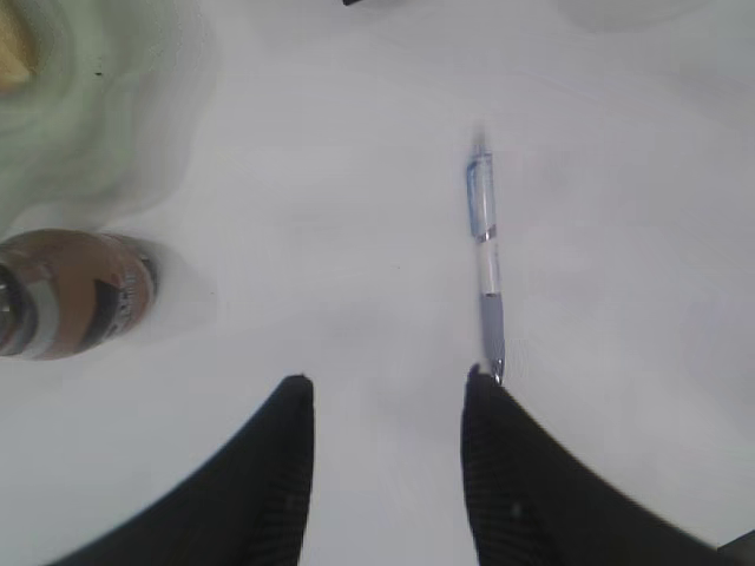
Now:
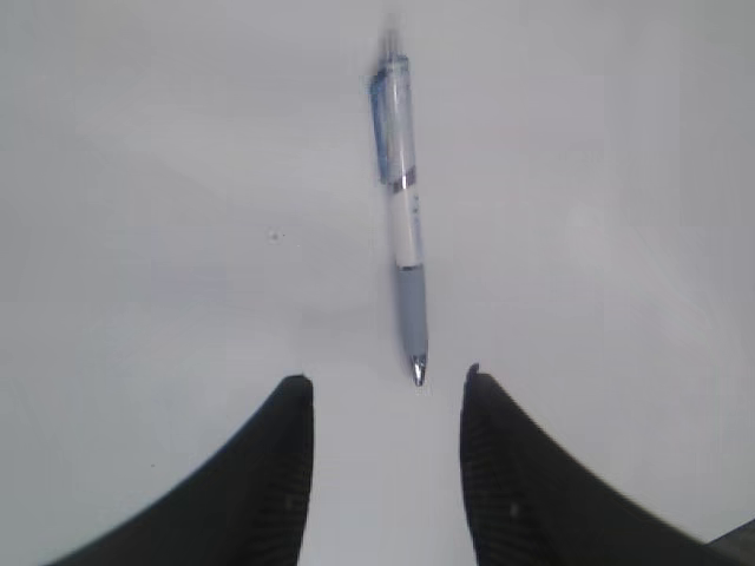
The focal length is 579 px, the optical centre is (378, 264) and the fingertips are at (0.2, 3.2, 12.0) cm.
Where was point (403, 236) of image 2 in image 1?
[486, 272]
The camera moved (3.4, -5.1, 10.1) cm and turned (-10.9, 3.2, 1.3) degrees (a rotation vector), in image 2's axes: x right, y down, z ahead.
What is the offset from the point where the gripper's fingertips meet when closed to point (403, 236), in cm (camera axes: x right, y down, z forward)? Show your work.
Same point in image 1: (486, 272)
Lens distortion: small
Corrected for the turn = (486, 272) rotated by (10.9, -3.2, -1.3) degrees = (453, 159)
Shift in y = 159 − 236 = -77 px
Pixels from centre = 159 − 264 = -105 px
Depth = (focal length × move down − pixels from centre × move ahead) ÷ shift = (579 × (-5.1) − (-105) × 10.1) ÷ (-77) = (-2952.9 − (-1060.5)) ÷ (-77) = -1892.4 ÷ (-77) = 24.6 cm
Right of the camera = (x − centre x) × depth ÷ focal length = (403 − 378) × 24.6 ÷ 579 = 1.1 cm
Down from the camera = (y − centre y) × depth ÷ focal length = (236 − 264) × 24.6 ÷ 579 = -1.2 cm
From the fingertips = (right, down, depth) − fingertips = (1.1, -1.2, 24.6) − (0.2, 3.2, 12.0) = (0.9, -4.4, 12.6) cm
Is that point where the fingertips would close? no
